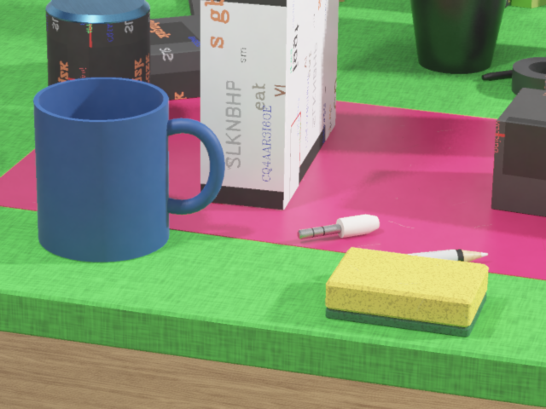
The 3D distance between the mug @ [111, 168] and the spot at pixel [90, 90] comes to 0.3ft.
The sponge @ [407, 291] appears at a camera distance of 3.9ft.
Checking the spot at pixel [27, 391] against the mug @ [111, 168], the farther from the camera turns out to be the spot at pixel [27, 391].
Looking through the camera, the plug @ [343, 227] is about 4.3ft away.
